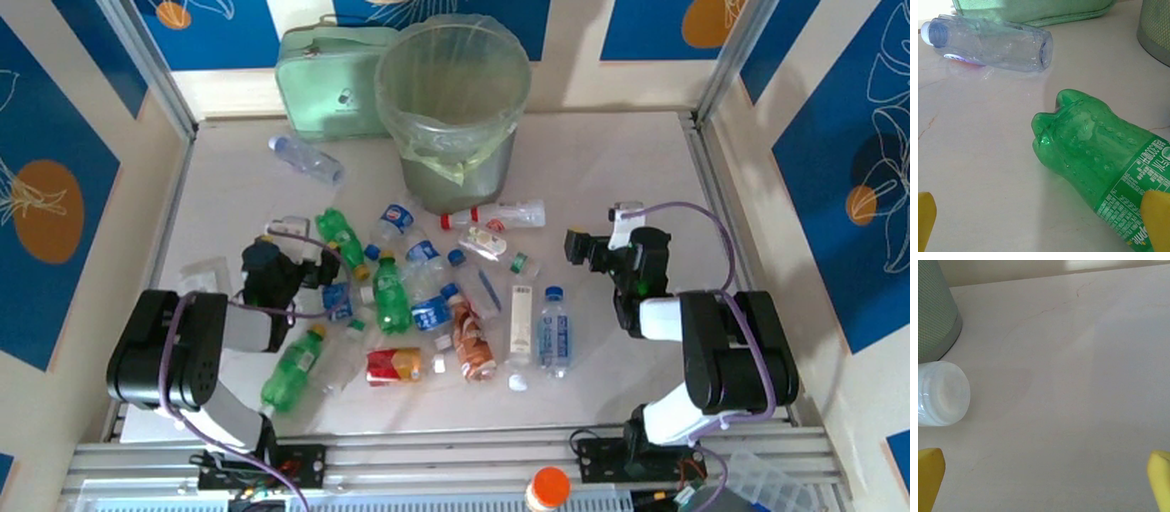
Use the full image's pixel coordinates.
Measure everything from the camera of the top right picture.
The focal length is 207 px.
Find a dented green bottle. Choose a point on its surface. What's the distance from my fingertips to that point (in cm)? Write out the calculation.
Where the fingertips would meet: pixel (1037, 202), depth ≈ 9.4 cm
Dented green bottle: pixel (1102, 157), depth ≈ 11.4 cm
Forward = object depth - fingertip depth = 11.4 - 9.4 = 2.0 cm
Right of the fingertips ≈ 3.6 cm
Down from the fingertips ≈ -1.7 cm
Straight-line distance = √(forward² + right² + down²) = √(2.0² + 3.6² + (-1.7)²) = 4.5 cm
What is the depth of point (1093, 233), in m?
0.14
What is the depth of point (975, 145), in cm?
19.2
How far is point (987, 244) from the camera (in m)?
0.14
